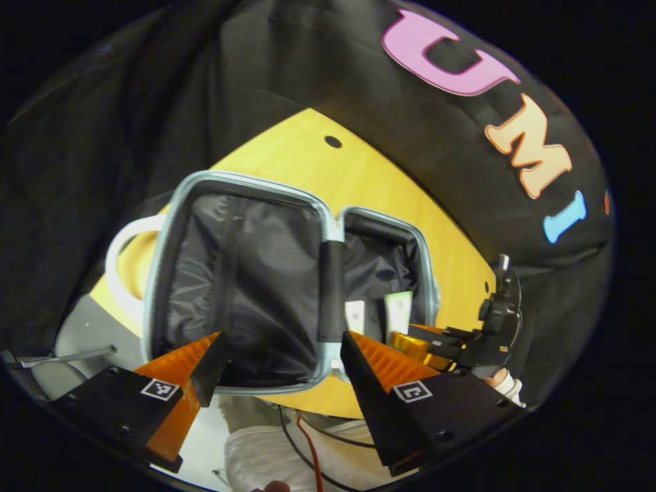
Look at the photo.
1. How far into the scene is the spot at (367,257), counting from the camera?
42cm
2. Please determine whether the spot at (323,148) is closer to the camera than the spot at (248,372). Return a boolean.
False
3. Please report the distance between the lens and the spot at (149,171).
53cm
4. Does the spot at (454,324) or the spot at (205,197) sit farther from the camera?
The spot at (454,324)
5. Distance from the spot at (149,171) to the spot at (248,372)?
78cm
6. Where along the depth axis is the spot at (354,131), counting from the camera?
61cm
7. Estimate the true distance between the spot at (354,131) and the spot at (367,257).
48cm
